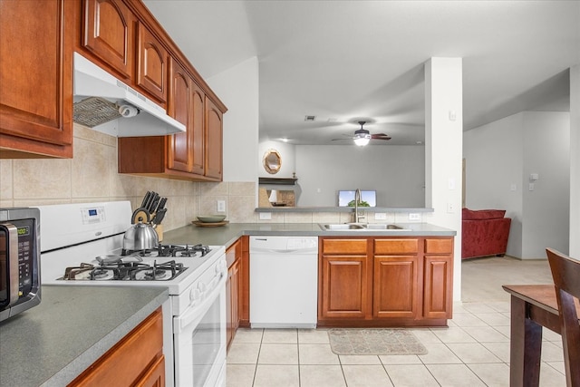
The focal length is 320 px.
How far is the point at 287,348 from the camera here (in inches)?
93.3

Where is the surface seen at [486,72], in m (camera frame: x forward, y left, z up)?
(3.77, -2.29, 1.41)

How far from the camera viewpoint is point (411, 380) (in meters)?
1.98

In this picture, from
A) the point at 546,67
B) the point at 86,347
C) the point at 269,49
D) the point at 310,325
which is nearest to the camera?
the point at 86,347

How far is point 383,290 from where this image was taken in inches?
103

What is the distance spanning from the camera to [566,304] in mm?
1026

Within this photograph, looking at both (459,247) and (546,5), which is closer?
(546,5)

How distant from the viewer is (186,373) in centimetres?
119

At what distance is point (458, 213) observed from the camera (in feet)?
10.8

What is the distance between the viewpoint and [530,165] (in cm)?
552

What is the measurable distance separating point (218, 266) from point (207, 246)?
18 cm

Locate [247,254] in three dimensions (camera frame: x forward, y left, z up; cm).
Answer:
(260, 34, -49)

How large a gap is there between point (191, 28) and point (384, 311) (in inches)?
104

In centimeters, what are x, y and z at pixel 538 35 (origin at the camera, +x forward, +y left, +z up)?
(298, -230, 146)

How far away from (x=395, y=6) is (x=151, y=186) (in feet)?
7.50

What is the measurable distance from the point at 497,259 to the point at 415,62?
3.96 m

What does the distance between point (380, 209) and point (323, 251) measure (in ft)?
3.02

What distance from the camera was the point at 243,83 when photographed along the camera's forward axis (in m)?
3.27

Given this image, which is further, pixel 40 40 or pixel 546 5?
pixel 546 5

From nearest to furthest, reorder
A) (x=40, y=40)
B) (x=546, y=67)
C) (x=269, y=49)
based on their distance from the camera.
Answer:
(x=40, y=40), (x=269, y=49), (x=546, y=67)

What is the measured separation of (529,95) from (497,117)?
1347 mm

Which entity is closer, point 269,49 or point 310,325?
point 310,325

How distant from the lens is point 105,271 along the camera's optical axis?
132 cm
